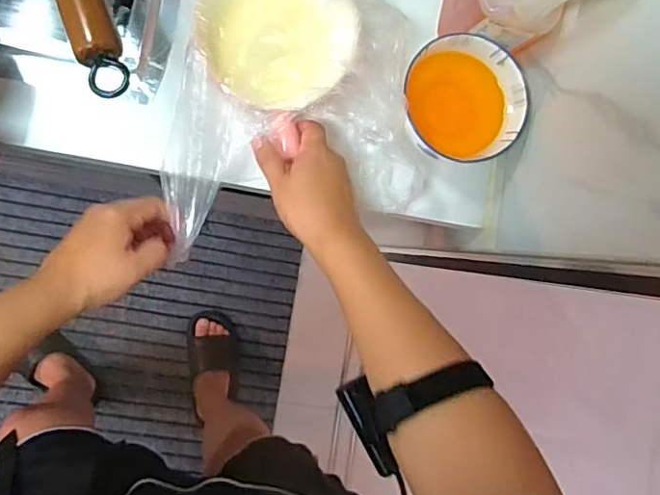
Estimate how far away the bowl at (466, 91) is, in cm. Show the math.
Edges: (465, 33), (465, 163)
True size: about 12.8 cm
Apparent size = 163 - 33 = 130 px
Focal length: about 550 px
Depth = focal length * true size / apparent size = 550 * 12.8 / 130 = 54.2 cm
